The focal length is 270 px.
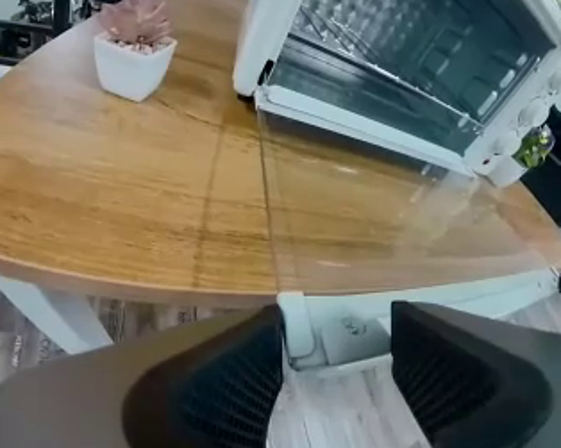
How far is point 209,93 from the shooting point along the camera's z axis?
254 millimetres

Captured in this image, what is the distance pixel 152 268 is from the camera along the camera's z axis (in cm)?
14.1

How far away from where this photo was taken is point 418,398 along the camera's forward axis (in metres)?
0.080

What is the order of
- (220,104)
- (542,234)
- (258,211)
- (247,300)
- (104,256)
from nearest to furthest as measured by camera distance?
(104,256), (247,300), (258,211), (220,104), (542,234)

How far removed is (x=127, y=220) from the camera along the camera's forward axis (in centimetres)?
15.0

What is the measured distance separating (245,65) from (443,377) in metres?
0.246

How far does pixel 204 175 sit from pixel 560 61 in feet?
1.459

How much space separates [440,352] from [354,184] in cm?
18.0

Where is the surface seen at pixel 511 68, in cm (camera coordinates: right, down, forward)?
(31.9, -21.1, 24.9)

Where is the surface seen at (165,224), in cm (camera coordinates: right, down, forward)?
(-6.8, 0.1, 15.8)

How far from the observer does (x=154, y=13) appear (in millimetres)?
166

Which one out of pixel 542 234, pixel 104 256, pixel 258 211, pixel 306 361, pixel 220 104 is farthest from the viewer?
pixel 542 234

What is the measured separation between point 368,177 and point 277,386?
17.6cm

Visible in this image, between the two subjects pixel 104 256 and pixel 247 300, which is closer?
pixel 104 256

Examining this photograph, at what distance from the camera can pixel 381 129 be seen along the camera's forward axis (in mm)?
287

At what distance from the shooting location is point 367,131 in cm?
27.3

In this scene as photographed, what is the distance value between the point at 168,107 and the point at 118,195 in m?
0.104

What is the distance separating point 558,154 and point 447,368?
3.744 ft

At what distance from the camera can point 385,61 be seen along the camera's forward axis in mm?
438

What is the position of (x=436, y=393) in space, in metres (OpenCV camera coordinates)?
(0.045, 0.055, 0.070)

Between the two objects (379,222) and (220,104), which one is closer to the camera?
(379,222)

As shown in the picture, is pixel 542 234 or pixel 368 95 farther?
pixel 542 234

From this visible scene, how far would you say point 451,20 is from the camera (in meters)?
0.331
